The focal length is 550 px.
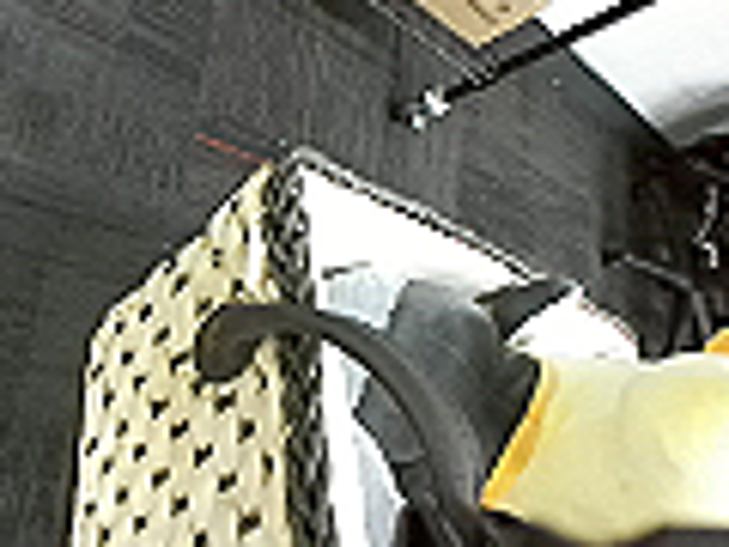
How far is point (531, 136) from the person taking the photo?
60.76 inches

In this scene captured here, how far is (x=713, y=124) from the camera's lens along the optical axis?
6.054ft

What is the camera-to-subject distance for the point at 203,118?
0.85 m

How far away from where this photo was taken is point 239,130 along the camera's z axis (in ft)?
2.93

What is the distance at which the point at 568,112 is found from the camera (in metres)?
1.73

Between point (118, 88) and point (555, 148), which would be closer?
point (118, 88)

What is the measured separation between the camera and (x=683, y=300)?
1.78m

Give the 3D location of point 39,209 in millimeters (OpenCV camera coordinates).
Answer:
(-403, -79, 663)

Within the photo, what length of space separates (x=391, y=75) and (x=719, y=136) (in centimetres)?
107.7

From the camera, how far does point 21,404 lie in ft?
2.01

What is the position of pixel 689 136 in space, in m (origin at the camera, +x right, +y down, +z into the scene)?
(1.118, -0.470, 1.928)

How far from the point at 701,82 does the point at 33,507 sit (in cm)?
192.1

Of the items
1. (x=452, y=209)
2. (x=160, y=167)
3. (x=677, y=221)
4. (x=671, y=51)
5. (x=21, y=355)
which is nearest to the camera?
(x=21, y=355)

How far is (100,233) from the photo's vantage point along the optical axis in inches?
27.94

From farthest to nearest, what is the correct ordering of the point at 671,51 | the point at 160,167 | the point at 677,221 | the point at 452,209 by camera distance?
1. the point at 677,221
2. the point at 671,51
3. the point at 452,209
4. the point at 160,167

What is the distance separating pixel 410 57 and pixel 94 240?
830 millimetres

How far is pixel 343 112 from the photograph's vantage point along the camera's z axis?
1063 mm

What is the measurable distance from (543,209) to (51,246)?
124.0 cm

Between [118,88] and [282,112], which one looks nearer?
[118,88]

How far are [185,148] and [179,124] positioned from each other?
0.124 ft

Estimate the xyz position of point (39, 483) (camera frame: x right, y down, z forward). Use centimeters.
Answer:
(-37.8, 24.4, 61.0)

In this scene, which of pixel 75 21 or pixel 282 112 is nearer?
pixel 75 21

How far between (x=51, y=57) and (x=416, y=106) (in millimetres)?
656
